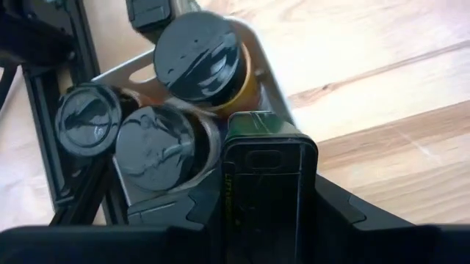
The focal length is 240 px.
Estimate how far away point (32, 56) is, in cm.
21.6
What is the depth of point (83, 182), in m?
0.20
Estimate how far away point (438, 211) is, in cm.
19.5
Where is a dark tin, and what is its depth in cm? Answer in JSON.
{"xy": [200, 65], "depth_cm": 10.7}
